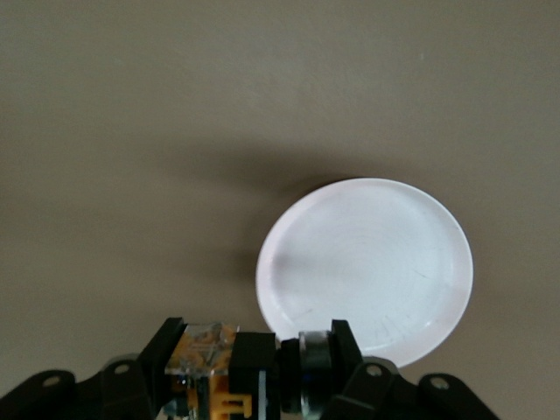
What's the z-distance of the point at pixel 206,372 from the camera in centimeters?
12.2 centimeters
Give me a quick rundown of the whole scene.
A round white plate sits on a plain beige-brown surface, with a soft shadow to its left. Along the bottom edge is a black gripper with some orange and clear parts in the middle. The rest of the surface looks empty.
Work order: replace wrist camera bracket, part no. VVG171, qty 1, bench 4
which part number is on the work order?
VVG171
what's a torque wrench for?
It tightens a bolt or nut to a set torque so it isn't too loose or too tight.
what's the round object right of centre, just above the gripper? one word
Plate
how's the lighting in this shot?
Dim, with soft shadows
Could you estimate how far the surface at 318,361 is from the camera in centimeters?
13.0 centimeters
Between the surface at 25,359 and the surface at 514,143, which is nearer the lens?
the surface at 514,143
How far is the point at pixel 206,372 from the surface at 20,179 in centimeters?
29.4 centimeters
